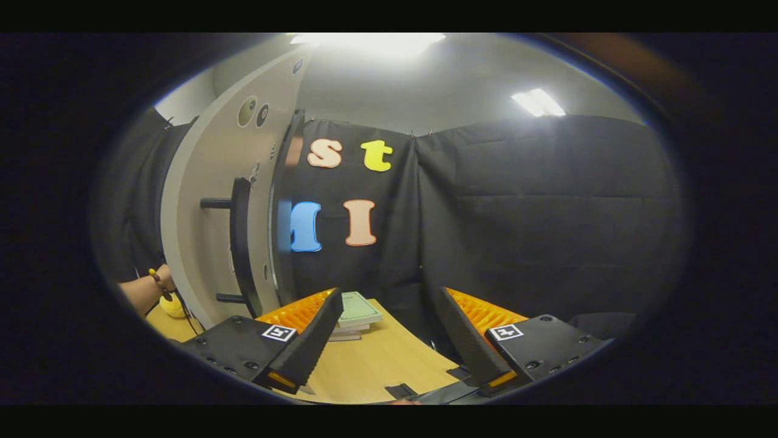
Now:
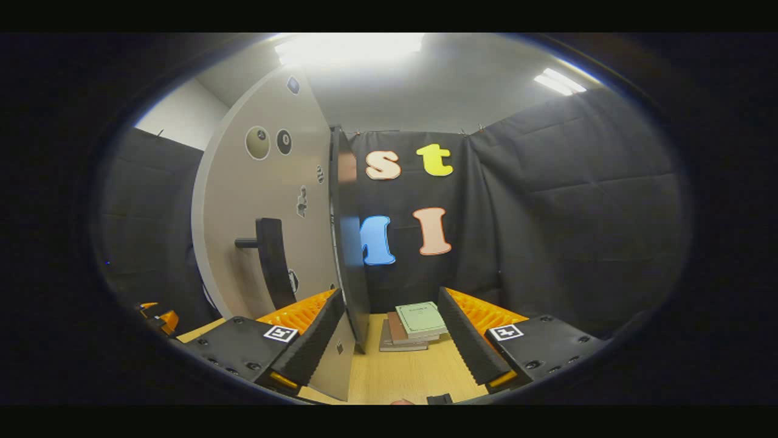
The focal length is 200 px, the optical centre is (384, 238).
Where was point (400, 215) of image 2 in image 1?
[331, 203]
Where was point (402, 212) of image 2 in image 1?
[333, 201]
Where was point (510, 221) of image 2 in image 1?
[436, 221]
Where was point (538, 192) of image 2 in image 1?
[468, 199]
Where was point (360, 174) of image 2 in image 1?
[302, 158]
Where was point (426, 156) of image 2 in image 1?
[369, 151]
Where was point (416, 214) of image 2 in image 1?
[346, 204]
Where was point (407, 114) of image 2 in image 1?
[362, 107]
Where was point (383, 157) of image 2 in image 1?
[327, 145]
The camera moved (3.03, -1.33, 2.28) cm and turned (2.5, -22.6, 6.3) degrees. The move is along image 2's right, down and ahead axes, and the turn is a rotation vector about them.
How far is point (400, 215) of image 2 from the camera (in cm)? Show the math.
Match in image 1: (331, 203)
Lens distortion: small
With the camera's turn undone = (331, 203) rotated by (-2.5, 22.6, -6.3) degrees = (408, 214)
Parallax in x = 408 - 400 = 8 px, too small to triangulate
Depth by eye ≈ 94.5 cm
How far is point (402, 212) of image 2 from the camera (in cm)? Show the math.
Match in image 1: (333, 201)
Lens distortion: small
With the camera's turn undone = (333, 201) rotated by (-2.5, 22.6, -6.3) degrees = (410, 212)
Parallax in x = 410 - 402 = 8 px, too small to triangulate
Depth by eye ≈ 94.6 cm
